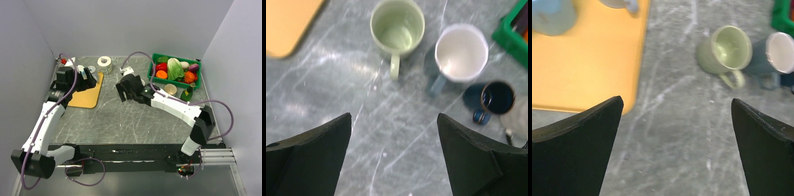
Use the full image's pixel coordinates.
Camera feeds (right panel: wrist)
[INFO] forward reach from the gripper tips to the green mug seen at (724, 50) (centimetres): 26.6
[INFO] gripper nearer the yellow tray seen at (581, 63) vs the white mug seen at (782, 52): yellow tray
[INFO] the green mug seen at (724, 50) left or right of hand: right
